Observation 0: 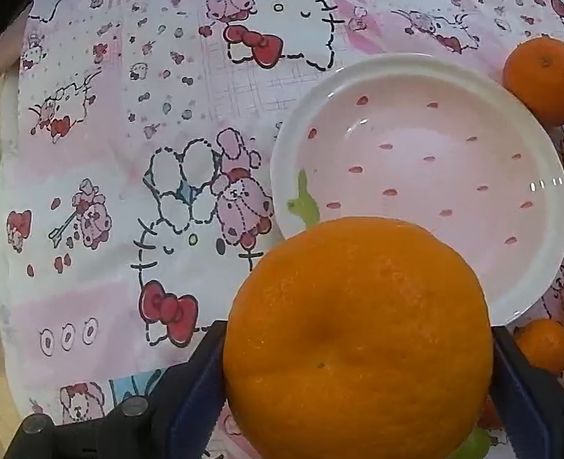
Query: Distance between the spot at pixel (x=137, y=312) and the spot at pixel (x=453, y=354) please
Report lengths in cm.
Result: 19.7 cm
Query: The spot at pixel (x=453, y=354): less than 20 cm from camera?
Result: Yep
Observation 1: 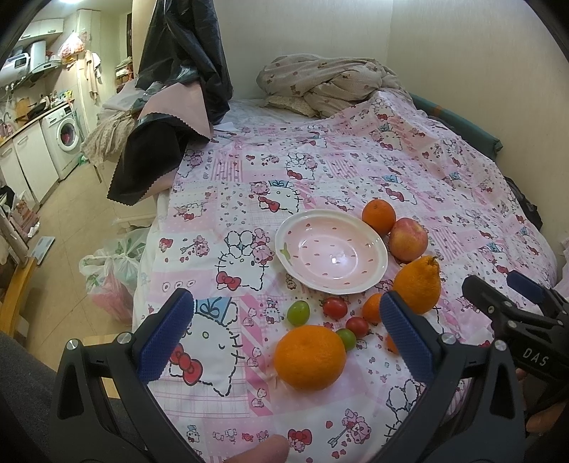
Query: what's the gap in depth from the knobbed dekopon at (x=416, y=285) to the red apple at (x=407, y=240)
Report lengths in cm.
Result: 8.8 cm
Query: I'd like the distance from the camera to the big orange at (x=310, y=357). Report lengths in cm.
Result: 18.2 cm
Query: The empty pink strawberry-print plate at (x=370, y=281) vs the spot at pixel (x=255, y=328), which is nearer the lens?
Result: The spot at pixel (x=255, y=328)
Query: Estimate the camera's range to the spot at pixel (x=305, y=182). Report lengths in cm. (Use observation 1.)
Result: 55.8 cm
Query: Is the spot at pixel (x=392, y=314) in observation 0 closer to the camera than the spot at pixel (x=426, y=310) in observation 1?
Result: Yep
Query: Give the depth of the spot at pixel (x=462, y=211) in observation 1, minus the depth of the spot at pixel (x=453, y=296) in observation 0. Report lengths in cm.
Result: 41.9 cm
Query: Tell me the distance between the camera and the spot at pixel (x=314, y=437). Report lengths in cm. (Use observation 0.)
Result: 7.7 cm
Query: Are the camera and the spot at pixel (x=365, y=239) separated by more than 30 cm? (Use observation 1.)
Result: Yep
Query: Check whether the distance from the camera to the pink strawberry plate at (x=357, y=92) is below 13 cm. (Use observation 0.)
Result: Nope
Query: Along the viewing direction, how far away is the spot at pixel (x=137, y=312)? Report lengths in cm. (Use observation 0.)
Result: 22.3 cm
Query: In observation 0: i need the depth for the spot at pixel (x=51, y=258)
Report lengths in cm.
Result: 23.8 cm
